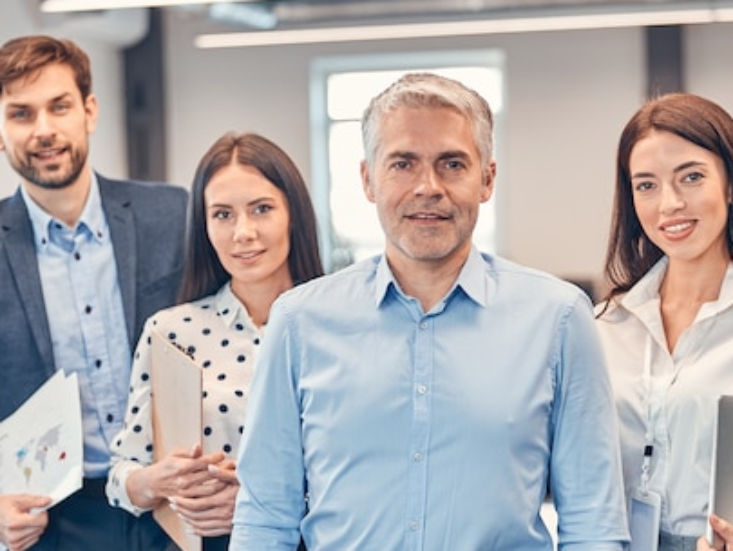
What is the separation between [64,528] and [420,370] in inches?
42.1

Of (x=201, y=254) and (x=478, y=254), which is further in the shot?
(x=201, y=254)

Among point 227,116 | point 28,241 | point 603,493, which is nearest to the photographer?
point 603,493

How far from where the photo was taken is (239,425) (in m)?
2.32

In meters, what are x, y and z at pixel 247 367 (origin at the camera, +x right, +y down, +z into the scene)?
(-0.22, 0.17, 2.37)

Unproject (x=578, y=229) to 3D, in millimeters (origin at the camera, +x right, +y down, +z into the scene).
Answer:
(1764, -385, 10873)

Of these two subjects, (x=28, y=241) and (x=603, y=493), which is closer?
(x=603, y=493)

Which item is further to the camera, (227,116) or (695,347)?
(227,116)

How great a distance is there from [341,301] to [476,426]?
0.28 metres

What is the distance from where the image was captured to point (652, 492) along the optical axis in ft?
6.65

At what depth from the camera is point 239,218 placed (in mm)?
2405

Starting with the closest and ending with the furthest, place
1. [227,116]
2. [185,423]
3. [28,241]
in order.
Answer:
[185,423]
[28,241]
[227,116]

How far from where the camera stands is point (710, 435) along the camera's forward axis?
2.00m

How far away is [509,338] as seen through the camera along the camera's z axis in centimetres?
187

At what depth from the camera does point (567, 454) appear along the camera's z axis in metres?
1.86

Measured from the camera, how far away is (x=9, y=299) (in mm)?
2637

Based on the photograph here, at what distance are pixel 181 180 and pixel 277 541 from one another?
10.1 meters

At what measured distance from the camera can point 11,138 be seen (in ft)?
8.77

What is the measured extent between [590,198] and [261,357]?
9167mm

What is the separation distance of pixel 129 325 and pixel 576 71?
8819 mm

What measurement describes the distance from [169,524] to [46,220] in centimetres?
73

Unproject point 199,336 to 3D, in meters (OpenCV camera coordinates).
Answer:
(-0.31, 0.11, 2.42)

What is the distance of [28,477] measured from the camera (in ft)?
8.50
